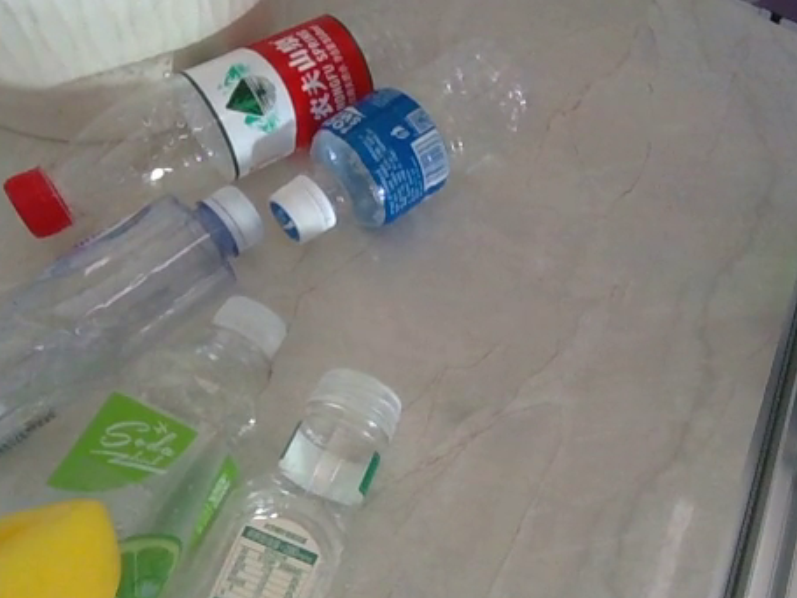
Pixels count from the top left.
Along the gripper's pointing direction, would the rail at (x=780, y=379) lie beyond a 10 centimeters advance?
yes
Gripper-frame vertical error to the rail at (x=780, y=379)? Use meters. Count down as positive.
+0.150
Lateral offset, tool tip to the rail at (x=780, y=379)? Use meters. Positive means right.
+0.184
